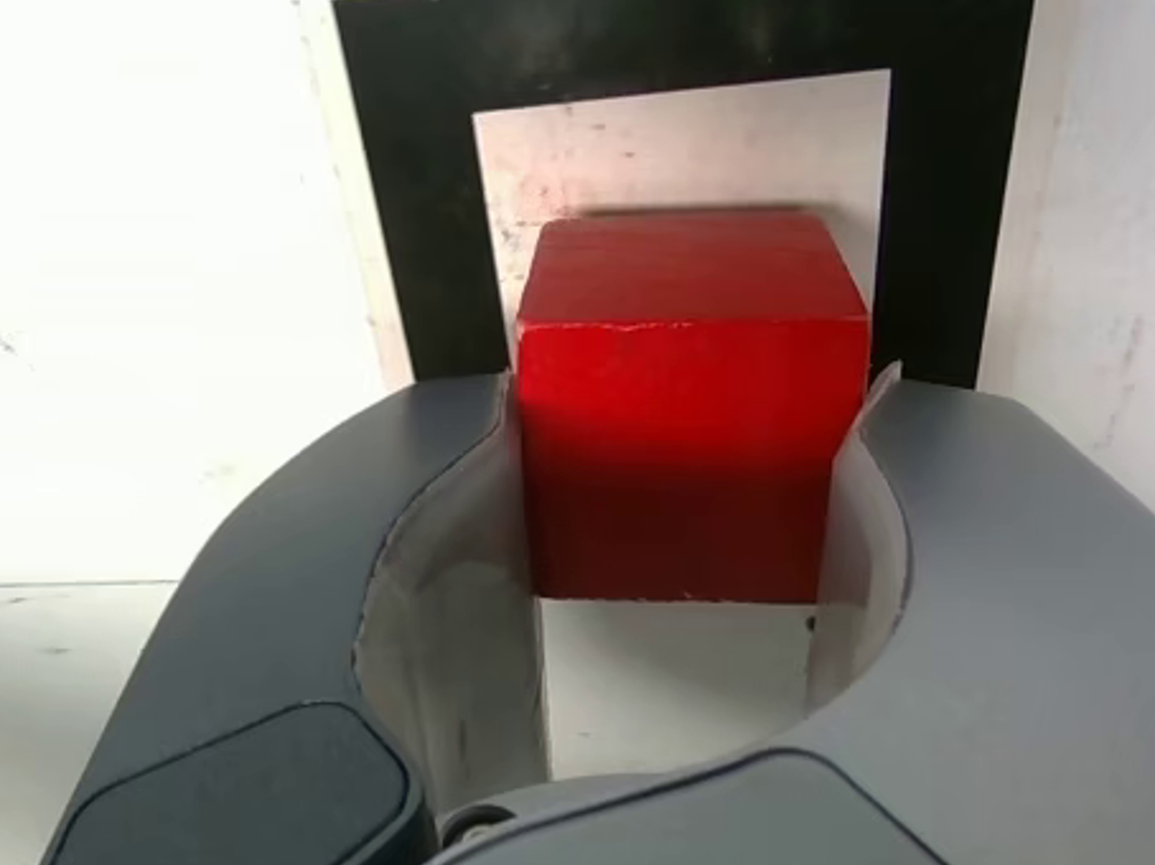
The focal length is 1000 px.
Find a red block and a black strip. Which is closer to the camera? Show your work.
Red block: pixel (690, 342), depth ≈ 10.8 cm
Black strip: pixel (927, 3), depth ≈ 13.5 cm
Comparison: 10.8 < 13.5
Closer to the camera: red block
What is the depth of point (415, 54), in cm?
14.6
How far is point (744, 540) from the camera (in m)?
0.117
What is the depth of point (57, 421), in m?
0.193
